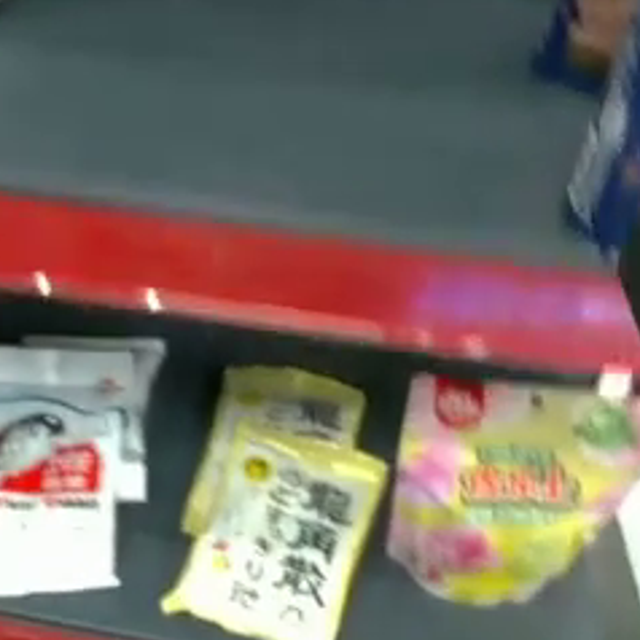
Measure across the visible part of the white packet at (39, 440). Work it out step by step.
Physical size ~ 20.8 cm
Opposite edges: (27, 591), (47, 350)
Size in the image = sqrt((47 - 27)**2 + (591 - 350)**2) = 242 px
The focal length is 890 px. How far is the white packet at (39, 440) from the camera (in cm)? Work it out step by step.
Distance = focal length * physical size / size in the image = 890 * 20.8 / 242 = 76.5 cm
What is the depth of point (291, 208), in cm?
38.5
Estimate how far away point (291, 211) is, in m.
0.383
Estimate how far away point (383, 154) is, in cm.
42.3
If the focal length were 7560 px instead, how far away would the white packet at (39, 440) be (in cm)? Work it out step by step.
Distance = focal length * physical size / size in the image = 7560 * 20.8 / 242 = 649.8 cm
